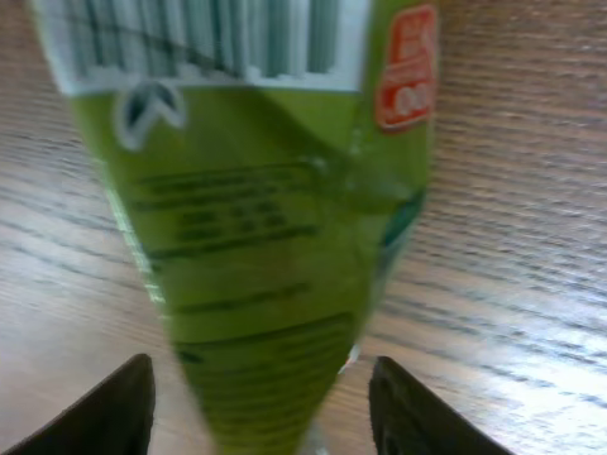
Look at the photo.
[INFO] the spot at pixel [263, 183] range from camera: 90 mm
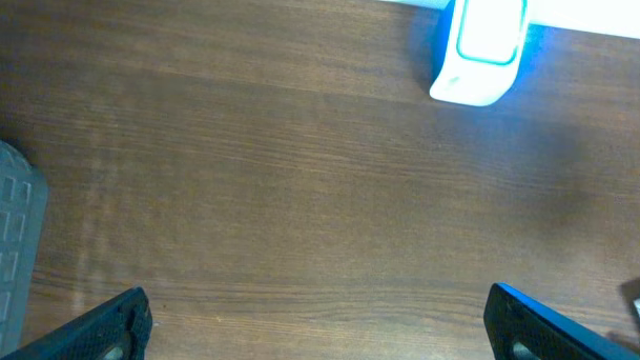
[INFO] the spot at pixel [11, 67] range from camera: 413 mm
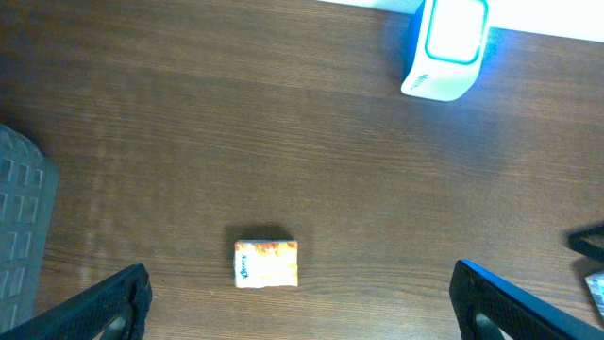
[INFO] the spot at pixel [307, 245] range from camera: 397 mm
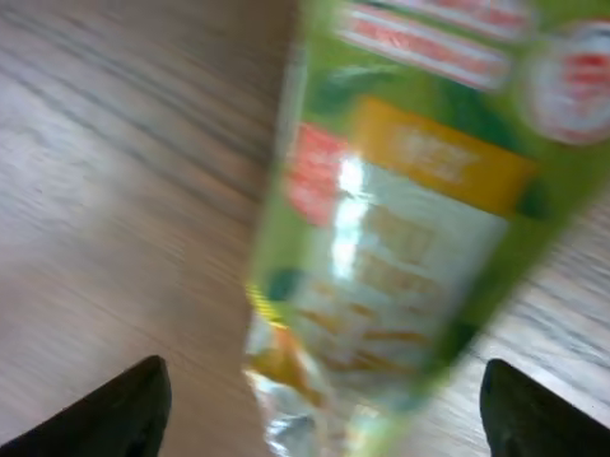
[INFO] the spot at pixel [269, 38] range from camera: 108 mm
